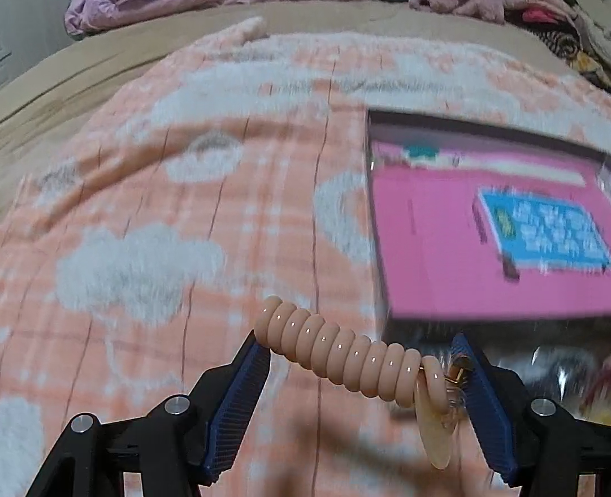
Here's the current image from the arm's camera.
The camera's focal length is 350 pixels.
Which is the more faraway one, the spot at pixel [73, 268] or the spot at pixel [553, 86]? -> The spot at pixel [553, 86].
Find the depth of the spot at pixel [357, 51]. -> Around 561 mm.
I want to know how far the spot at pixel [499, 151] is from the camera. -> Around 314 mm.
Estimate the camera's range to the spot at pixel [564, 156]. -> Around 304 mm.
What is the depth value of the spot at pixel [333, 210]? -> Around 260 mm.
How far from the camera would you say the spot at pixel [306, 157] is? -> Around 303 mm.
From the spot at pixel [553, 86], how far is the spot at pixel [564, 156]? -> Around 411 mm.
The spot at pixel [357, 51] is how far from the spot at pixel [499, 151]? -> Around 374 mm.
